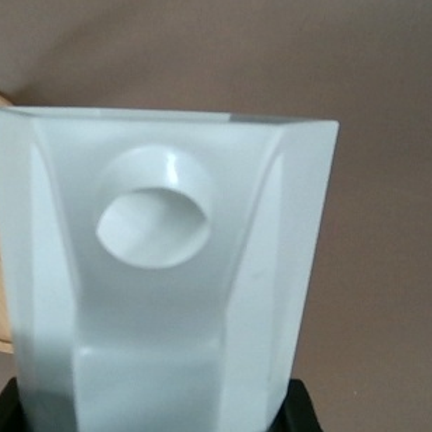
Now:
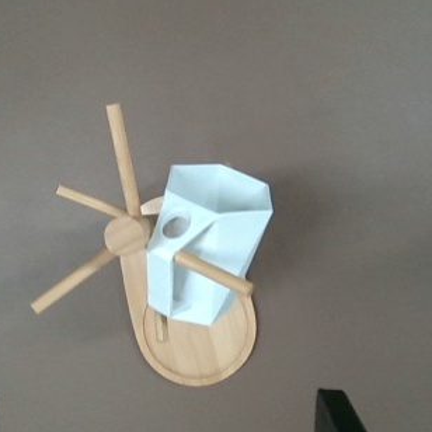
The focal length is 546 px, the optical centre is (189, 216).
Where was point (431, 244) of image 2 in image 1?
[342, 104]
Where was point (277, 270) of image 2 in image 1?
hidden
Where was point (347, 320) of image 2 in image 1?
hidden
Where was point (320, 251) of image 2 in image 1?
hidden
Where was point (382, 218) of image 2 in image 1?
[264, 73]
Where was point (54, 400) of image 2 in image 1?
out of view
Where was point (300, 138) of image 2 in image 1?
out of view
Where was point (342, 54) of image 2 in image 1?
out of view
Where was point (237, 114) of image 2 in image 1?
out of view
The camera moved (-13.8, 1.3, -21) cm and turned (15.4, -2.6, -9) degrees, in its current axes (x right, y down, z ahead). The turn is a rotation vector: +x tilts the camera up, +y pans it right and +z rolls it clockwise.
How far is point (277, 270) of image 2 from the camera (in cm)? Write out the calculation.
Match in image 1: hidden, so can't triangulate
Depth ≈ 61.6 cm
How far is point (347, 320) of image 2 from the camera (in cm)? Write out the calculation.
Match in image 1: hidden, so can't triangulate
Depth ≈ 61.2 cm
